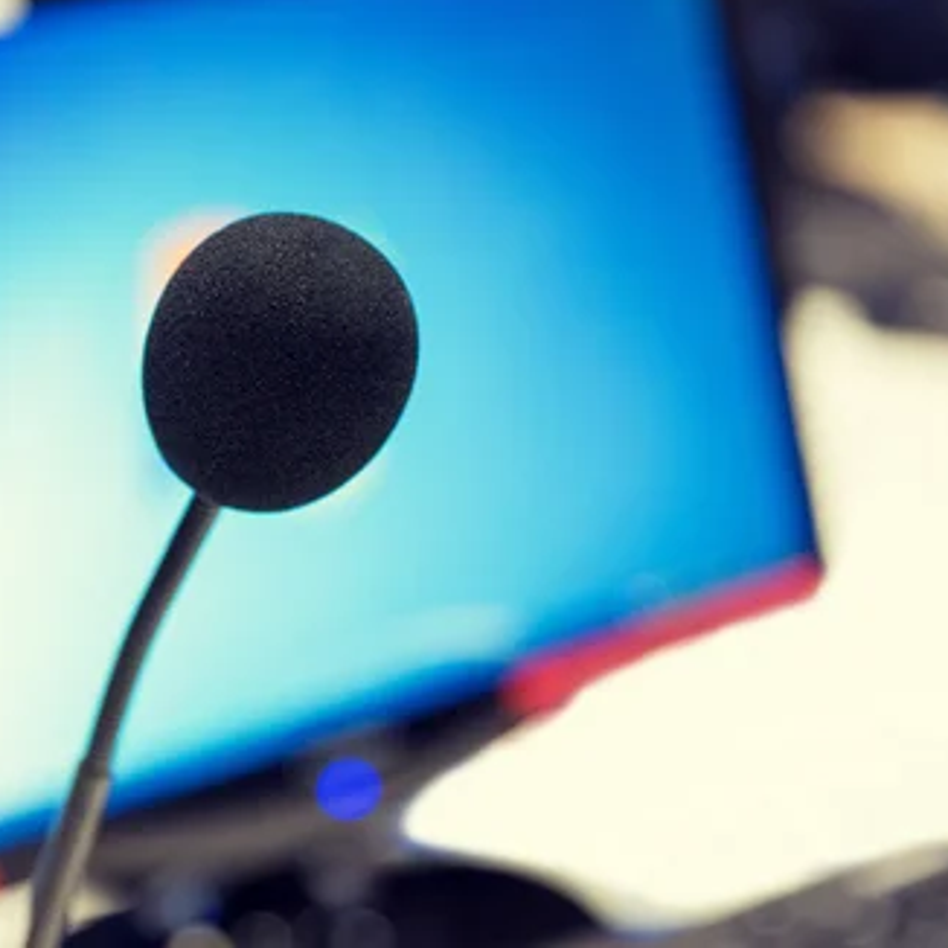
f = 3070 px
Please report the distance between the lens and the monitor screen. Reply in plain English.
Relative to the camera, the monitor screen sits at a depth of 4.0 feet.

